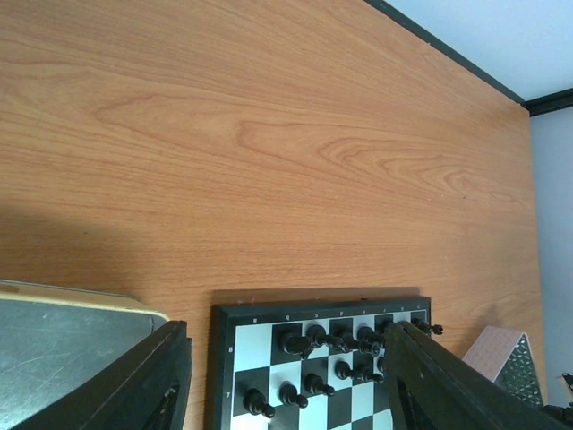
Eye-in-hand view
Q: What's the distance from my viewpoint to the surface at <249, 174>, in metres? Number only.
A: 0.296
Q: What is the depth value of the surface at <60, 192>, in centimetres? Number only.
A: 21.3
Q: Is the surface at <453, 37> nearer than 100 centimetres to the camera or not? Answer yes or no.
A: yes
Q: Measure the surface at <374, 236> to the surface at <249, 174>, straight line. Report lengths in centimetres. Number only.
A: 17.0
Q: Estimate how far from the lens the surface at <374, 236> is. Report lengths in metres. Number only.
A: 0.389
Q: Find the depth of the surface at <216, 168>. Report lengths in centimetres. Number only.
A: 27.8
